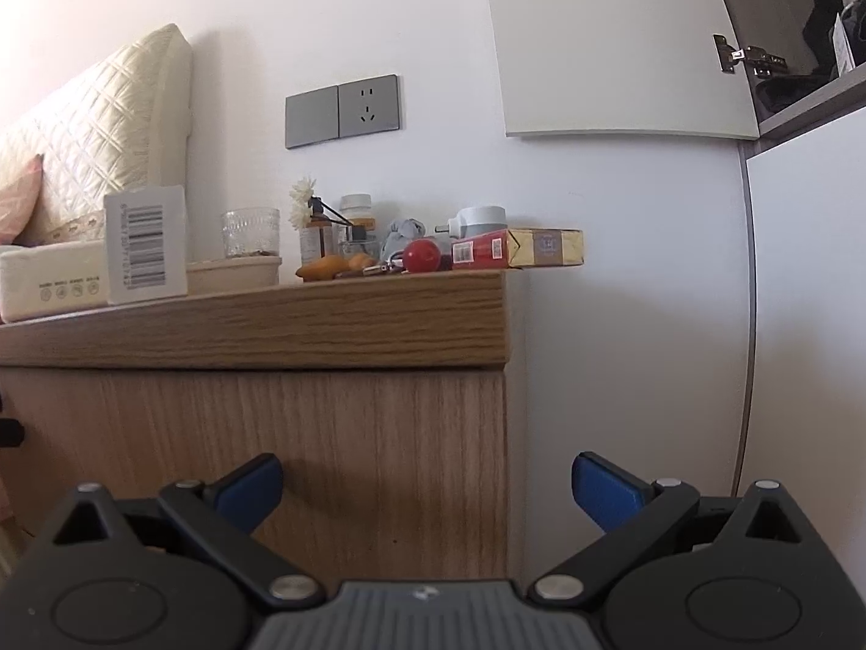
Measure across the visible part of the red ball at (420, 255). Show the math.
Physical size ≈ 3.0 cm
Edges: (402, 255), (440, 255)
Size in pixels = 440 − 402 = 38 px
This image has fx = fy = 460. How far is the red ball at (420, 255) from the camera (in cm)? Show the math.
Distance from the camera = focal length × physical size ÷ size in pixels = 460 × 3.0 ÷ 38 = 36.3 cm
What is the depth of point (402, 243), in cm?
49.6
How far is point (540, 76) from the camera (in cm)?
48.7
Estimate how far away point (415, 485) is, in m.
0.137
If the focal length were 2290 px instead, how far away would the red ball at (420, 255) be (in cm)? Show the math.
Distance from the camera = focal length × physical size ÷ size in pixels = 2290 × 3.0 ÷ 38 = 180.8 cm
